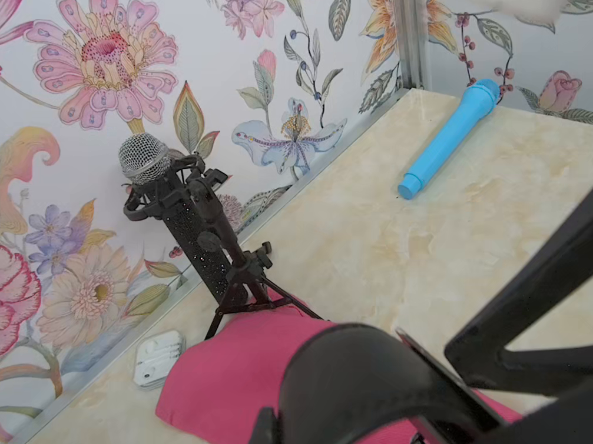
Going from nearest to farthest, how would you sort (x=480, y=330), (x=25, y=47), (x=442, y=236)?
(x=480, y=330), (x=25, y=47), (x=442, y=236)

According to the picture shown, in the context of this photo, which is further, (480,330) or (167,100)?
(167,100)

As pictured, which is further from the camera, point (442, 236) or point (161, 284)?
point (161, 284)

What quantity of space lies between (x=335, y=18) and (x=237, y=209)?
321 mm

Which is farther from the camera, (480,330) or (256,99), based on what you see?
(256,99)

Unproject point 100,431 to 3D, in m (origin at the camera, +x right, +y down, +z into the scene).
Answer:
(-0.220, 0.220, 0.451)

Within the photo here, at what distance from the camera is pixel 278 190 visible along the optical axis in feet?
2.155

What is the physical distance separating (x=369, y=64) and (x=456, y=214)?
0.328m

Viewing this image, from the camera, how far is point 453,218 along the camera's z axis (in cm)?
51.3

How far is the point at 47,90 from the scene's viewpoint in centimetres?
39.7

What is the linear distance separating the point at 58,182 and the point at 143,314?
216mm

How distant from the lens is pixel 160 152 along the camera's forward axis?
0.400 meters

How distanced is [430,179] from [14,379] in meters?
0.582

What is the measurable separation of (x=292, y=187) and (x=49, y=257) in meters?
0.360

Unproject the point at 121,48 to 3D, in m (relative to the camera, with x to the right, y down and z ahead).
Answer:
(-0.193, -0.179, 0.427)

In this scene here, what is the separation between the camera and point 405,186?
1.774ft

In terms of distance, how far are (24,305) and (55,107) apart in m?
0.216

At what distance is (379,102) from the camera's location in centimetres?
75.8

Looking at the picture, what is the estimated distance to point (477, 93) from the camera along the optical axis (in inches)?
23.78

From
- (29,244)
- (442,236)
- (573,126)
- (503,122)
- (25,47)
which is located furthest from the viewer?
(503,122)

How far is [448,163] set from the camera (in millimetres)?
581

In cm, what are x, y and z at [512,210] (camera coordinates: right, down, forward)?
(26.7, -1.4, 49.5)

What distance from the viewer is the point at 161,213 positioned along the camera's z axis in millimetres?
409
